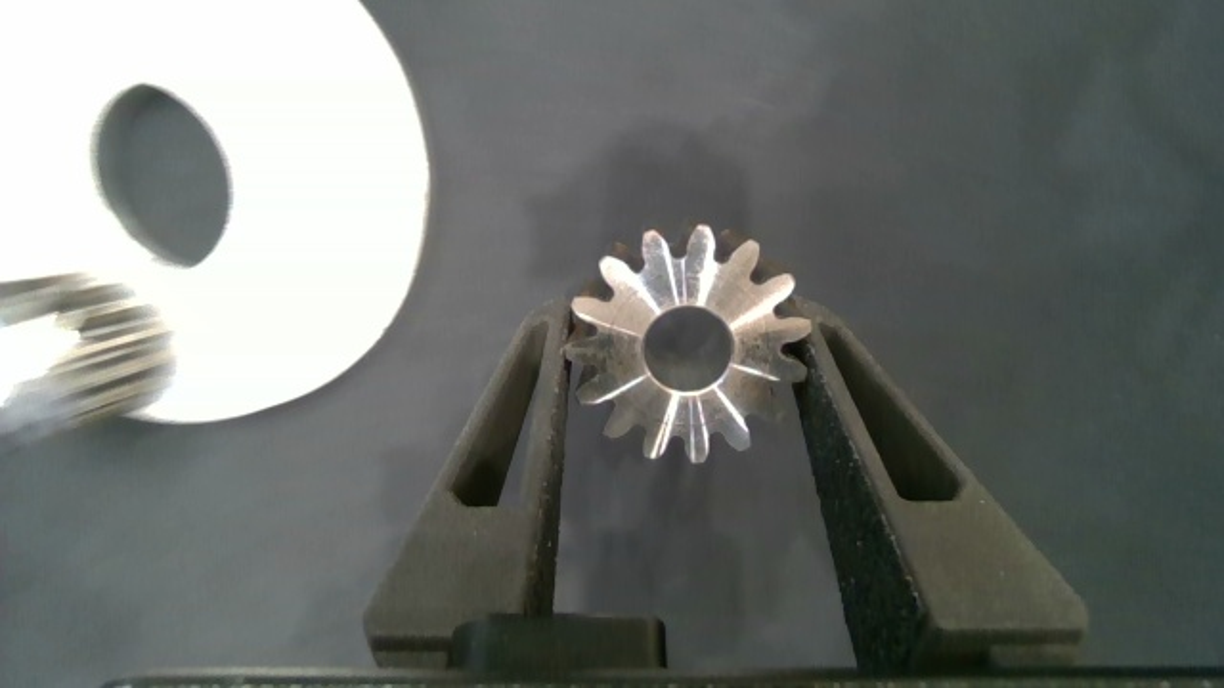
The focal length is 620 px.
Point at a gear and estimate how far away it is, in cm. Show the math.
Position in the image: (691, 285)
Edge pixels: (609, 434), (759, 248)
Size in the image = √((759 - 609)² + (434 - 248)²) = 239 px
Actual size ≈ 4.2 cm
Distance = focal length × actual size / size in the image = 620 × 4.2 / 239 = 10.9 cm
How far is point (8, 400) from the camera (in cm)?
15.6
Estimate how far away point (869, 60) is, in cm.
16.0
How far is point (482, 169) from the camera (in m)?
0.171
